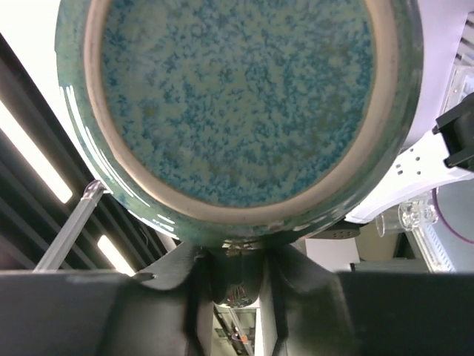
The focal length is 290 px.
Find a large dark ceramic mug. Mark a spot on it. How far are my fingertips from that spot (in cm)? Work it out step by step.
Where the fingertips would meet: at (236, 219), depth ≈ 14.9 cm
Large dark ceramic mug: at (239, 122), depth ≈ 8.2 cm
Ahead = object depth - fingertip depth = 8.2 - 14.9 = -6.7 cm
Right of the fingertips ≈ 0.2 cm
Down from the fingertips ≈ -3.6 cm
Total distance = √(ahead² + right² + down²) = √((-6.7)² + 0.2² + (-3.6)²) = 7.6 cm
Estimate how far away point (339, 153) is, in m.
0.082
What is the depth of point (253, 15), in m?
0.073
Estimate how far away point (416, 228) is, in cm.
82.1
